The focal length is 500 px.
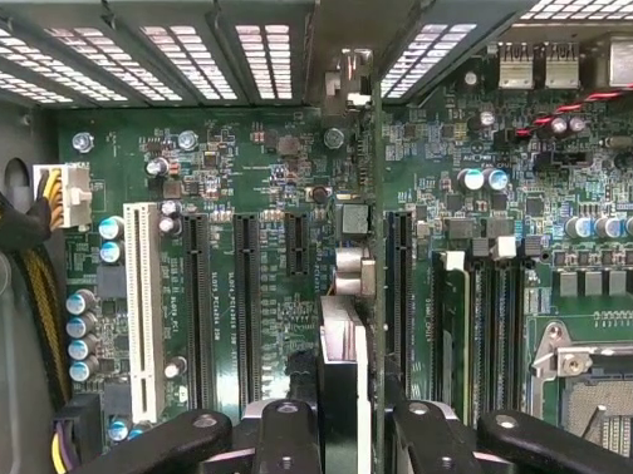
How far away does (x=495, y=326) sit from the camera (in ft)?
0.673

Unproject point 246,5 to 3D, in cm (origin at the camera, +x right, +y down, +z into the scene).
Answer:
(-1.3, -4.4, 9.3)

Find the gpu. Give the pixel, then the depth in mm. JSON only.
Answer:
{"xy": [344, 346], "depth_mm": 123}

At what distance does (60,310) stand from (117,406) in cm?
4.5

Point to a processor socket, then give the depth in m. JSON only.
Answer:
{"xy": [617, 384], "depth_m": 0.210}

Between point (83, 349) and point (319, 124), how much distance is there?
12.9 cm

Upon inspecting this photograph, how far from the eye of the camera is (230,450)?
0.326 ft

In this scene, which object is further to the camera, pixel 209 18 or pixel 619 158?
pixel 619 158

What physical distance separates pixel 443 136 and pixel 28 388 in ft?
0.618

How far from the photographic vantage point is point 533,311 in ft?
0.684

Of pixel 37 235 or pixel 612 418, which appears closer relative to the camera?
pixel 37 235

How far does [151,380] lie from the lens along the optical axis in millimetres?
191

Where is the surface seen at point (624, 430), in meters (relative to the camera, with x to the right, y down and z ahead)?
(0.132, 0.083, 0.212)

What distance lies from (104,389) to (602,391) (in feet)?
0.679

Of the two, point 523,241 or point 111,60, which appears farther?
point 523,241

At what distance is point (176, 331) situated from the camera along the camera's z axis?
202mm

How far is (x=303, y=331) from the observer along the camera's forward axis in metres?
0.205

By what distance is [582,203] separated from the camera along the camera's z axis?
0.672 feet

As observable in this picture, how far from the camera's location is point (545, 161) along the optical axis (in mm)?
193
